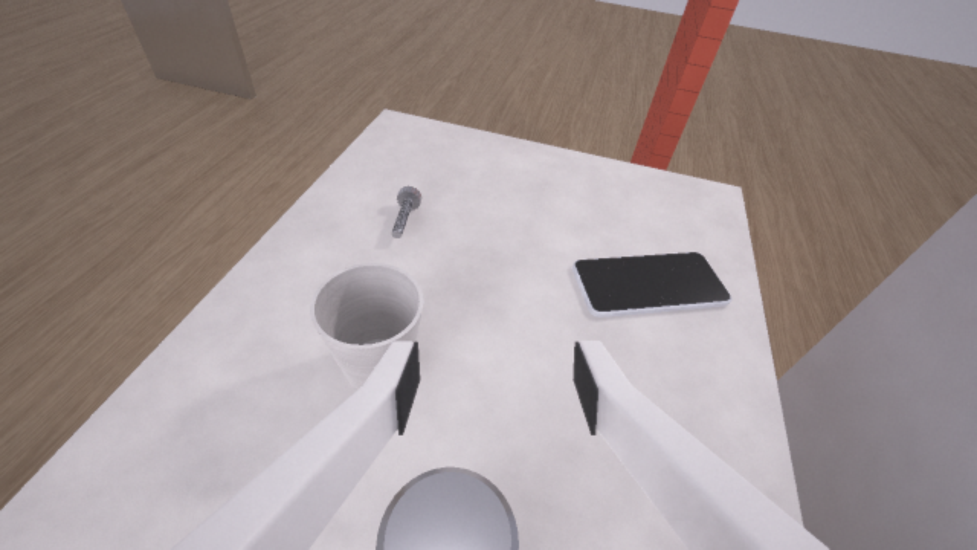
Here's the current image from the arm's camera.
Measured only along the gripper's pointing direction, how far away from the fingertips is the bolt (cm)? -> 40.9 cm
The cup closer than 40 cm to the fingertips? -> yes
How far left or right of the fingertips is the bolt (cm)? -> 10.1 cm left
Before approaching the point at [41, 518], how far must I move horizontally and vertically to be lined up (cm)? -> 30.3 cm left and 18.0 cm down
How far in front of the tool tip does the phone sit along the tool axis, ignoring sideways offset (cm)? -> 34.5 cm
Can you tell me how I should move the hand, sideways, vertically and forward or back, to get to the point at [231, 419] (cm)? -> 20.9 cm left, 15.0 cm down and 18.8 cm forward
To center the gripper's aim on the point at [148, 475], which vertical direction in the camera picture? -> down
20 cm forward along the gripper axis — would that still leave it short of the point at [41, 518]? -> no
